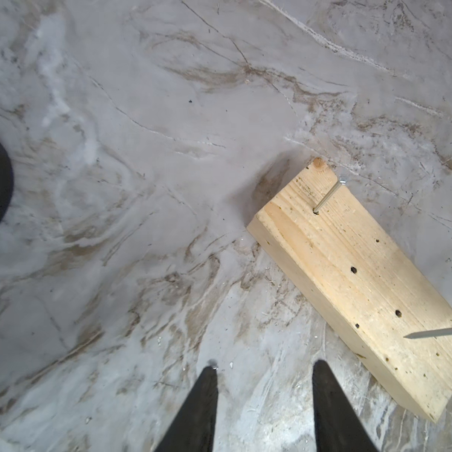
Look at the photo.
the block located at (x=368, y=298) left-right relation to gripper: right
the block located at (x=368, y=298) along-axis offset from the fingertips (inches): 4
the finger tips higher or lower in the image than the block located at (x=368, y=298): lower
